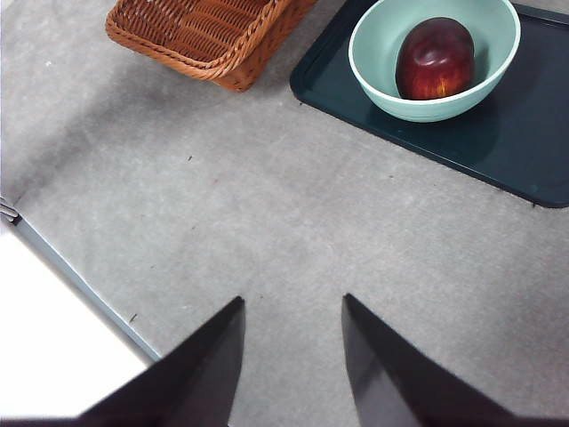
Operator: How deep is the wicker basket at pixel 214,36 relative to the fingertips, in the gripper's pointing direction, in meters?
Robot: 0.384 meters
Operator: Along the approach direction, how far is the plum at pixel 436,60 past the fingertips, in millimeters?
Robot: 207 millimeters
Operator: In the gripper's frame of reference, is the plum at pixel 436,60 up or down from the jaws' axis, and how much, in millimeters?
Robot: up: 69 millimeters
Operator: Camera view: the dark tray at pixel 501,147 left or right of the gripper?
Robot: right
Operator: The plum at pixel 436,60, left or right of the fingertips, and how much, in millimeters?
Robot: right: 104 millimeters
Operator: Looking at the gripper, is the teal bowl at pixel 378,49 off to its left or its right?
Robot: right
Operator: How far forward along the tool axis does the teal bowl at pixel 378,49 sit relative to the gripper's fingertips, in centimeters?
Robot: 26.8 centimeters
